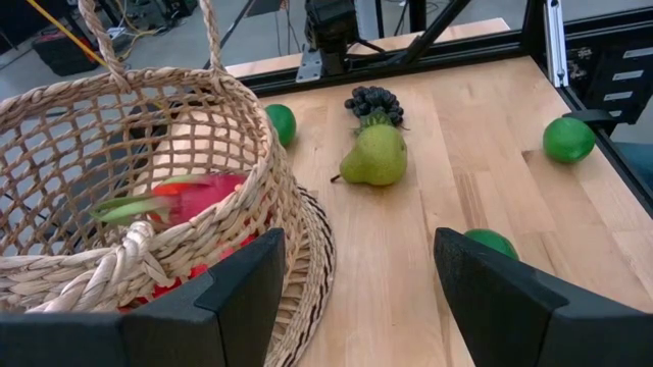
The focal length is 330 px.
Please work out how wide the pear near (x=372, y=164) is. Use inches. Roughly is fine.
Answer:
Roughly 3 inches
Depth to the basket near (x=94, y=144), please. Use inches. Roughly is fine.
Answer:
Roughly 17 inches
